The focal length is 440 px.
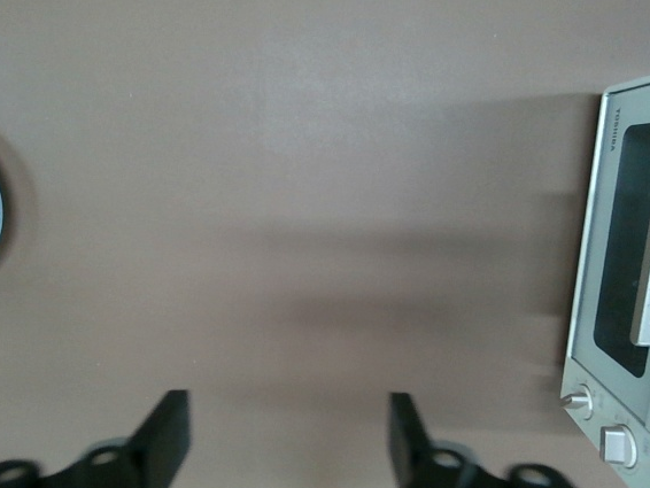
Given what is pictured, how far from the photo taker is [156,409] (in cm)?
12.7

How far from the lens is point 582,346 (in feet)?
1.59

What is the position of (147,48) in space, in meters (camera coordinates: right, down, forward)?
(-0.203, -0.223, 0.504)

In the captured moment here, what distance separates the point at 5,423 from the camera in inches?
24.05

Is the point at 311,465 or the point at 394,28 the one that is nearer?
the point at 394,28

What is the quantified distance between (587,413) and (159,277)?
0.51 meters

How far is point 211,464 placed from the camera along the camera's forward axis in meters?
0.60

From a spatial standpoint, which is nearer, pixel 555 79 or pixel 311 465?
pixel 555 79

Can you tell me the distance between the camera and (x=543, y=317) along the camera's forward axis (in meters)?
0.54

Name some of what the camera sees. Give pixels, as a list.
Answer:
- oven door (629, 317)

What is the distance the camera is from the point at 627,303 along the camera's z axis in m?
0.41

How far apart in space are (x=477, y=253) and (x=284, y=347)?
26.5cm

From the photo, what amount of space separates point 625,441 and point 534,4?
44.3 cm

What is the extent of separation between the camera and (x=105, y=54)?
50.8cm

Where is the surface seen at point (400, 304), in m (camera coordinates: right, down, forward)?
(0.092, 0.075, 0.543)

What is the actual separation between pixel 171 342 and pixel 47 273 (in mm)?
182

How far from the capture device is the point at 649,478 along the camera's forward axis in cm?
36.2

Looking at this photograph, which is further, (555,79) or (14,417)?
(14,417)
